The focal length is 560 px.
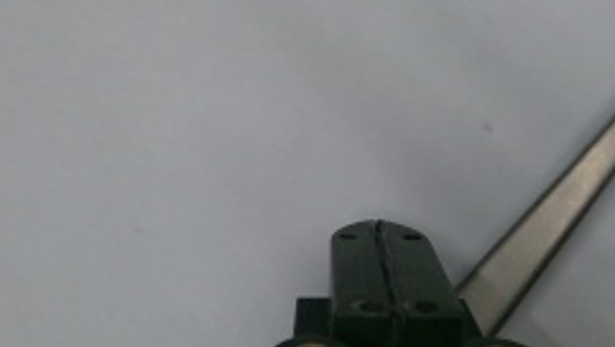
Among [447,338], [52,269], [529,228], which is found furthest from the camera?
[52,269]

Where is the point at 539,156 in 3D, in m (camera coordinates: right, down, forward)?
(0.046, -0.003, 0.108)

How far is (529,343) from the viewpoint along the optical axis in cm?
9.2

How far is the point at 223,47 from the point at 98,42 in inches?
1.17

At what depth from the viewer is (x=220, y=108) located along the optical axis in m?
0.121

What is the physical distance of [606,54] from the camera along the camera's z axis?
0.113 metres

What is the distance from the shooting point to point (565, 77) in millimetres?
112

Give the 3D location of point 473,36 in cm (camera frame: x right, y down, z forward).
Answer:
(3.5, -2.8, 11.8)

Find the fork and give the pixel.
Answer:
(606, 159)

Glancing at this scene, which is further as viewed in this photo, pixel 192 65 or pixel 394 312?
pixel 192 65

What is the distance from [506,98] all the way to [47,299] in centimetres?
10.3

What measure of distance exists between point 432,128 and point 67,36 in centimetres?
8.6

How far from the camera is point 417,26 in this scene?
0.395ft

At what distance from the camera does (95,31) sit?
131 millimetres

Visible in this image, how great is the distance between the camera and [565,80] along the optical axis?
0.112 metres

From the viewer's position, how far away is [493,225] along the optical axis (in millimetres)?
87

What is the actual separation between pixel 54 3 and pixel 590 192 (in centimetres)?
12.5

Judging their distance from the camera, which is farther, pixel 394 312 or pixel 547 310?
pixel 547 310
